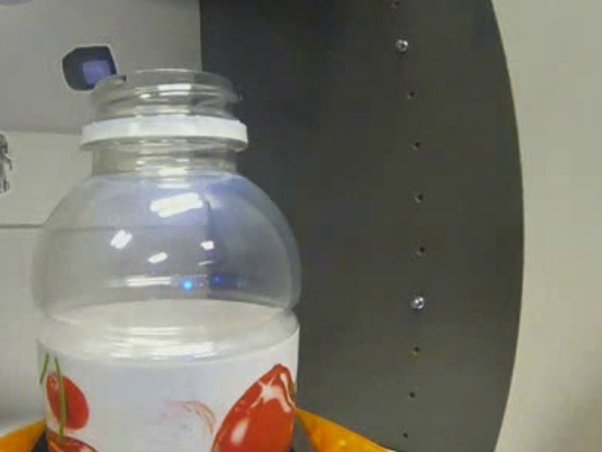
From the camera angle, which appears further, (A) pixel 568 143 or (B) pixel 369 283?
(B) pixel 369 283

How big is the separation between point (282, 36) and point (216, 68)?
8.5 cm

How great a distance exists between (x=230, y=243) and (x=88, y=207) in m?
0.032

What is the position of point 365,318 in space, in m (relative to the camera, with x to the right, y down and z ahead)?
(0.039, 0.061, 0.290)

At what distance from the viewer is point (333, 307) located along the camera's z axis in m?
0.308

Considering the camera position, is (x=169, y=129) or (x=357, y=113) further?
(x=357, y=113)

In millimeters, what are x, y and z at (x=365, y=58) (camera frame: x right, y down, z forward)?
(43, -112, 287)

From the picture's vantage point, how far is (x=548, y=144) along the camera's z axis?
0.670 feet

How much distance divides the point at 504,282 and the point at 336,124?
149 millimetres

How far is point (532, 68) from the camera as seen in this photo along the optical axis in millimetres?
206

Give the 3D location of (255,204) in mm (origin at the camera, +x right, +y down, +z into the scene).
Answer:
(-10, -6, 111)

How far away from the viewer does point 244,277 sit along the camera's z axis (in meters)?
0.103

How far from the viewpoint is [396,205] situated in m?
0.275

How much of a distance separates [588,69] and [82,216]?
0.684 feet

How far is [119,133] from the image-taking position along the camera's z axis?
0.330 feet

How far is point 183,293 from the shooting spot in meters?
0.097

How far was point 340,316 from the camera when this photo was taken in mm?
305

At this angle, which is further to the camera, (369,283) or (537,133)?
(369,283)

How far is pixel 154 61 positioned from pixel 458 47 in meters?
0.259

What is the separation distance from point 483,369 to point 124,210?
205 millimetres

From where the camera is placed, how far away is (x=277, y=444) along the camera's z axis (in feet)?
0.355

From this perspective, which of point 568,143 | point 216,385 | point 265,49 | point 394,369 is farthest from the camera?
point 265,49

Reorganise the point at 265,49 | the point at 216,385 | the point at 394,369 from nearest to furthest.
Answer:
the point at 216,385 < the point at 394,369 < the point at 265,49
